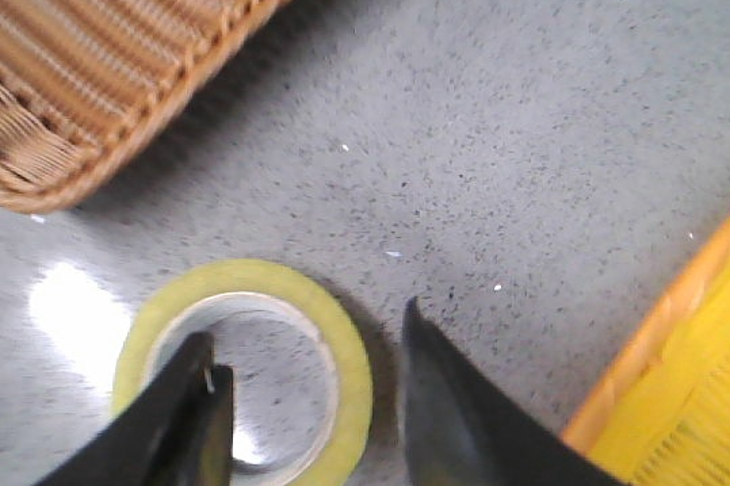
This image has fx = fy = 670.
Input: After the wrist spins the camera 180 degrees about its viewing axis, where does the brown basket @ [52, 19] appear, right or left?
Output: right
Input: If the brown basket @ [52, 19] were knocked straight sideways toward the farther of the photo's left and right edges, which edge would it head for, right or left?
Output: right
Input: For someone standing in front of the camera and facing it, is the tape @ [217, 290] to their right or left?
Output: right
